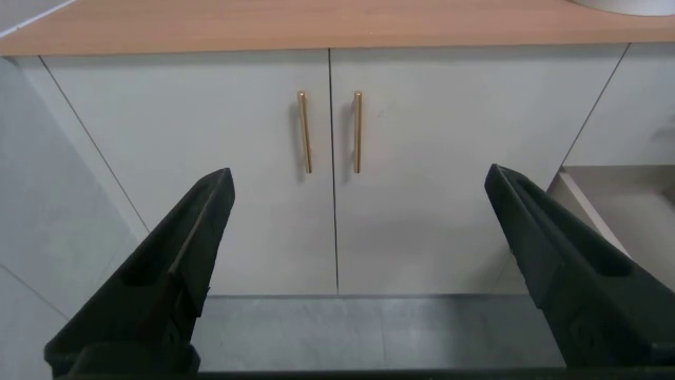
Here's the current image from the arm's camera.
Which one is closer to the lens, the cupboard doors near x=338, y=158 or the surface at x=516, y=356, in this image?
The cupboard doors near x=338, y=158, I think.

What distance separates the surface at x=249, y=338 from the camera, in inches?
The camera is 37.2in from the surface at x=249, y=338.

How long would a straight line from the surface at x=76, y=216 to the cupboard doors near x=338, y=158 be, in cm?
It comes to 44.2cm.

